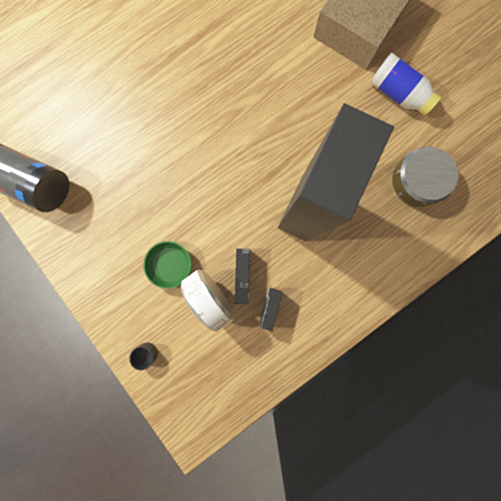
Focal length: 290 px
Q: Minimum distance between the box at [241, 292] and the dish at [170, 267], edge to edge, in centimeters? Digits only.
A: 7
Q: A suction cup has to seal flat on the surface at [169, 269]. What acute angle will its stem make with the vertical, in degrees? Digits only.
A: 0
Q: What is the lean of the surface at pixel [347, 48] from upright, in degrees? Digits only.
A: 0
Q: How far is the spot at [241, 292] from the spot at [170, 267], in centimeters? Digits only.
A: 12
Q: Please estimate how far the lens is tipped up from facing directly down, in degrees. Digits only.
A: 3
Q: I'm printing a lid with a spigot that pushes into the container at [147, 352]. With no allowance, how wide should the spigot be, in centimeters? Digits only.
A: 3
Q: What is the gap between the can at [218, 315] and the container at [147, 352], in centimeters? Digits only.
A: 10
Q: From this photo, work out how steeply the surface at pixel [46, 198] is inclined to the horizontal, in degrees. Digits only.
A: 90
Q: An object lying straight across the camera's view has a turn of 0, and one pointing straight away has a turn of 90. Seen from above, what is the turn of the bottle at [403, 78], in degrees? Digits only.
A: 38
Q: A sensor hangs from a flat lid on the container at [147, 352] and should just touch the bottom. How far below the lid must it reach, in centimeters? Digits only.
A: 2
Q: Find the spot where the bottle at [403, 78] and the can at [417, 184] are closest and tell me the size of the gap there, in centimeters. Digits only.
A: 5
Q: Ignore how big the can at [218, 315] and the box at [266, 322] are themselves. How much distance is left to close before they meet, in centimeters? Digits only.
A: 4
